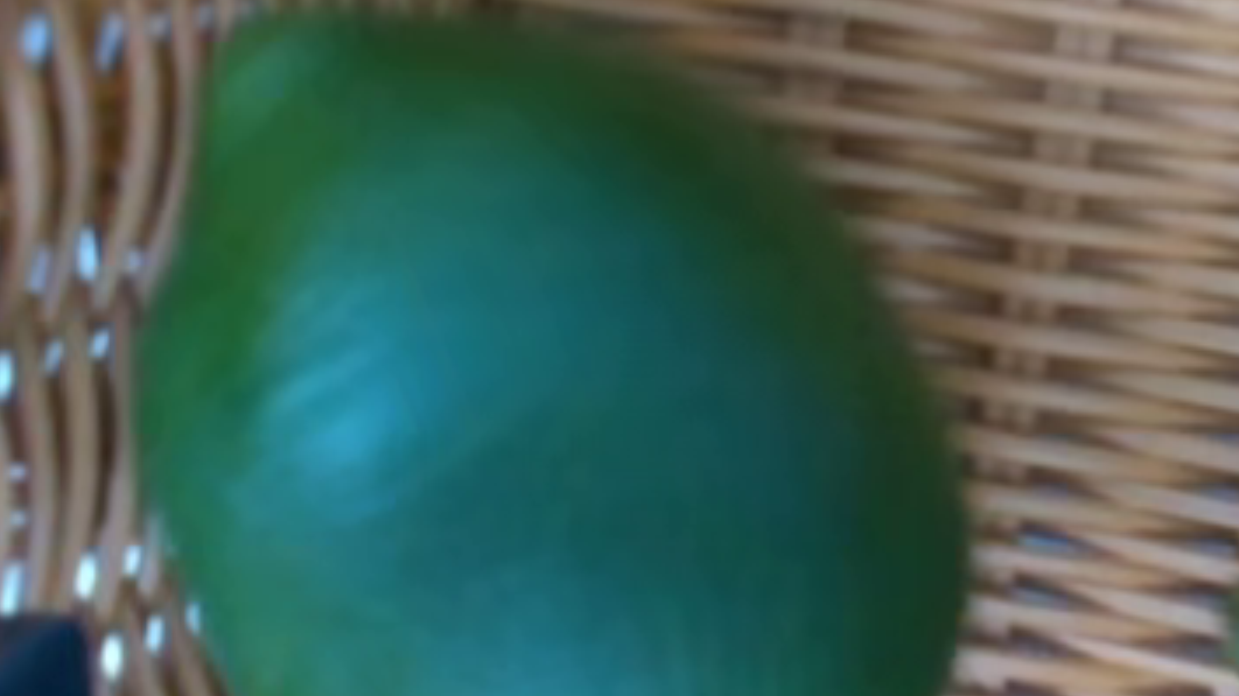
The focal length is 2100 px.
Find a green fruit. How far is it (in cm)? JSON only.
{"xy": [551, 477], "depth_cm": 14.2}
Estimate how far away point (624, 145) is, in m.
0.150
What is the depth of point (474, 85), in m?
0.152
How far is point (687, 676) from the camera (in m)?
0.144
